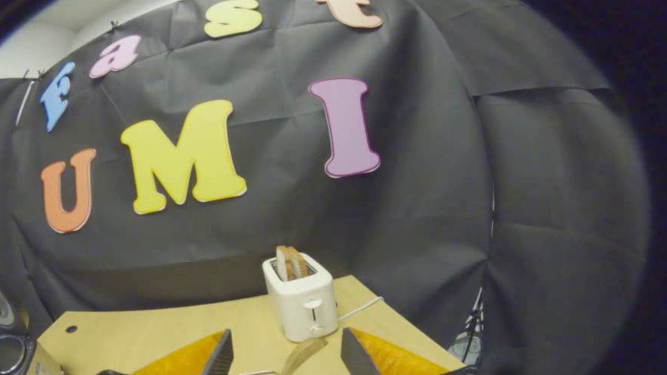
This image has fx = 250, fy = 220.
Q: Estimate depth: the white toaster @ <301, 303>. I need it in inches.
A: Maybe 16.6 in.
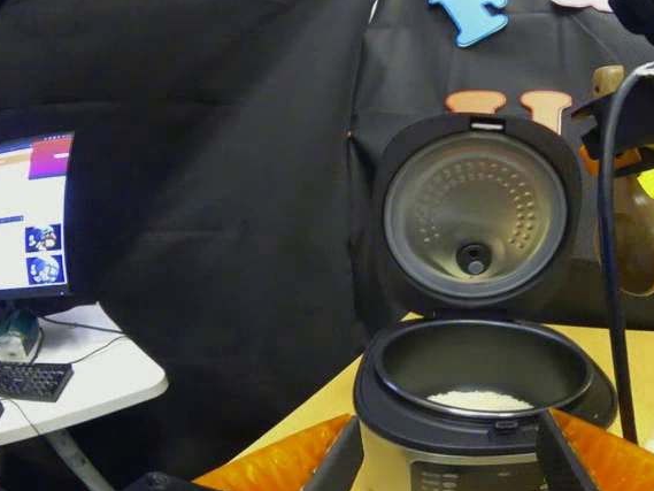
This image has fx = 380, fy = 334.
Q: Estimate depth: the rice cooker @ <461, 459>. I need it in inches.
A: Maybe 6.5 in.
